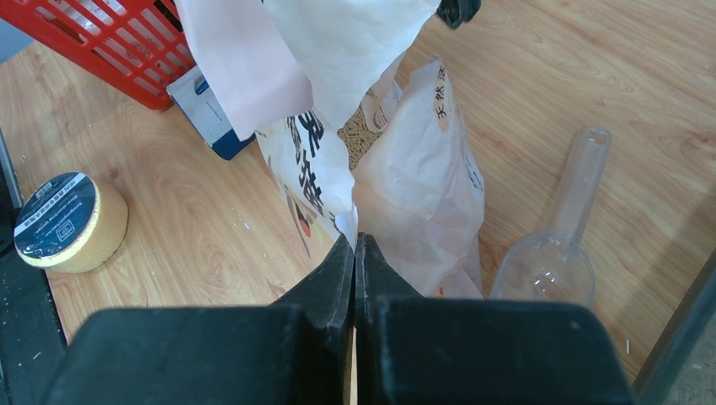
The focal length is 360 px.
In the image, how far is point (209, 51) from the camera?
112 mm

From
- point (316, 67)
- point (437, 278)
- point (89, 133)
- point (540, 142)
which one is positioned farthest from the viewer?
point (89, 133)

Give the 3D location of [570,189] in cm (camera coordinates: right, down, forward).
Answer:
(16.1, -0.8, 26.9)

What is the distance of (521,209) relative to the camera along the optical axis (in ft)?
1.00

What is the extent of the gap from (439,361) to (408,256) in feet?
0.37

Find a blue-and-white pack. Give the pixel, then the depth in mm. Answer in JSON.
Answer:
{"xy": [203, 110], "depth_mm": 382}

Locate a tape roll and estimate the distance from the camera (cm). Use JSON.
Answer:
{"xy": [67, 222], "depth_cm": 36.3}

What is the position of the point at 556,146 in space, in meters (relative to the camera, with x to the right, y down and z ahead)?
(0.178, -0.048, 0.317)

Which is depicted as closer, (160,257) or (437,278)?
(437,278)

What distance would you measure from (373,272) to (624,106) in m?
0.33

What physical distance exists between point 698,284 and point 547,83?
0.21 metres

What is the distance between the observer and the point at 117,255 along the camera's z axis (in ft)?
1.25

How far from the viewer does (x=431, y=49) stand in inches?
15.25

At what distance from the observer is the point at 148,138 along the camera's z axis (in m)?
0.43

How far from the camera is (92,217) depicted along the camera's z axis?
0.36 meters

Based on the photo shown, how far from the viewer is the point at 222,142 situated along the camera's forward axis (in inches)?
14.56

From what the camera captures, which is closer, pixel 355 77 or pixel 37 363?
pixel 355 77

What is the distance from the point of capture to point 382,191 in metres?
0.13

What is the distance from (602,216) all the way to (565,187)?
0.04 meters

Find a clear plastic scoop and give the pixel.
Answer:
[553, 252]
